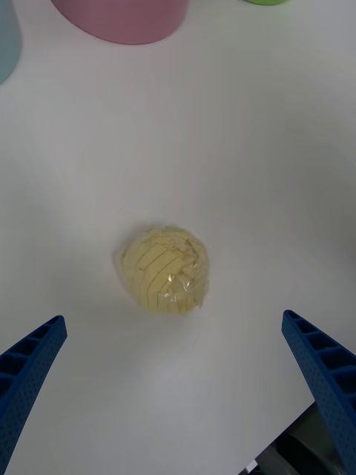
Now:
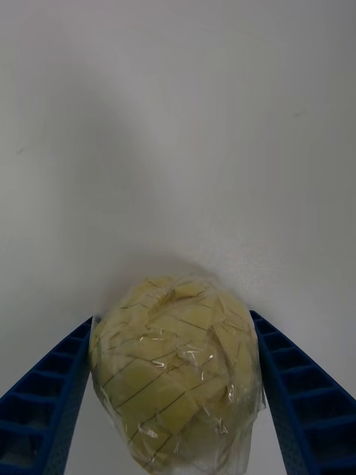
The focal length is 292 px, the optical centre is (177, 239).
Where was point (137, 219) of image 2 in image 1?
[142, 204]
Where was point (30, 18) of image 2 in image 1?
[90, 92]
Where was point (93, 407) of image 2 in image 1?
[108, 308]
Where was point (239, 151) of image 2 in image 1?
[199, 176]
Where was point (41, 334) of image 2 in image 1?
[81, 263]
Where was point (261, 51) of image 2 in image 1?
[212, 128]
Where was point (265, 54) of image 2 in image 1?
[214, 130]
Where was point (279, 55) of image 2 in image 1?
[221, 132]
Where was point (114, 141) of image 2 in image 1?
[132, 162]
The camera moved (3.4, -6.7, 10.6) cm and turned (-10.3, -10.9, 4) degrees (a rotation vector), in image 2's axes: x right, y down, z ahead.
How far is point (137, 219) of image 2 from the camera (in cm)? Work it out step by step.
Match in image 1: (142, 204)
Lens distortion: small
Corrected for the turn = (142, 204) rotated by (10.3, 10.9, -4) degrees = (193, 150)
Disparity in y = 150 - 219 = -69 px
Pixels from centre = 150 - 239 = -89 px
Depth = (focal length · move down - pixels from centre · move ahead) / disparity = (292 · (-6.7) - (-89) · 10.6) / (-69) = (-1956.4 - (-943.4)) / (-69) = -1013 / (-69) = 14.7 cm
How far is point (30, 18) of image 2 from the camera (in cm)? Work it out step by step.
Match in image 1: (90, 92)
Lens distortion: small
Corrected for the turn = (90, 92) rotated by (10.3, 10.9, -4) degrees = (129, 33)
Disparity in x = 129 - 30 = 99 px
Pixels from centre = 129 - 177 = -48 px
Depth = (focal length · move right - pixels from centre · move ahead) / disparity = (292 · 3.4 - (-48) · 10.6) / 99 = (992.8 - (-508.8)) / 99 = 1501.6 / 99 = 15.2 cm
